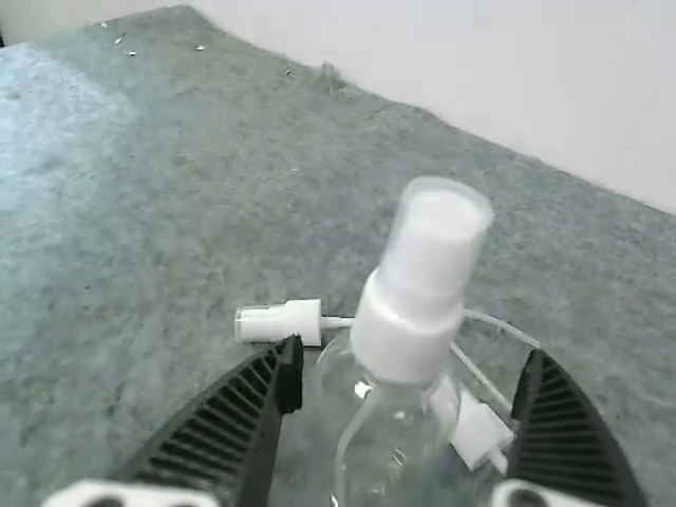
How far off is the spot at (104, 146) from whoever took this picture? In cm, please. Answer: 33.9 cm
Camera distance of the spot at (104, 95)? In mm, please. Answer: 385 mm
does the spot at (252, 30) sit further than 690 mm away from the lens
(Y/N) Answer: N
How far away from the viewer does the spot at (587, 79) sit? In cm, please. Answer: 29.7 cm
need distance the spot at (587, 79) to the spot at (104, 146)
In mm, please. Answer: 324 mm
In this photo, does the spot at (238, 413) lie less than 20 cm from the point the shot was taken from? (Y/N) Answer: Y
